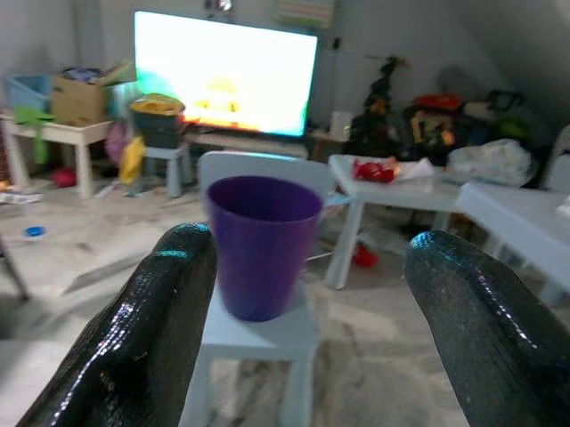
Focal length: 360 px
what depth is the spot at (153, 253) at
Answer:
Roughly 8.0 cm.
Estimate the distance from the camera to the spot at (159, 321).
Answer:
I'd estimate 6.1 cm.
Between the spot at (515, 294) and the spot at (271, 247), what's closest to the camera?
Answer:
The spot at (515, 294) is the nearer one.
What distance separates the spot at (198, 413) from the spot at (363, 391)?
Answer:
They're about 49.2 cm apart.
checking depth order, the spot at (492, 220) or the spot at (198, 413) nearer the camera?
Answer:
It looks like the spot at (492, 220) is nearer.
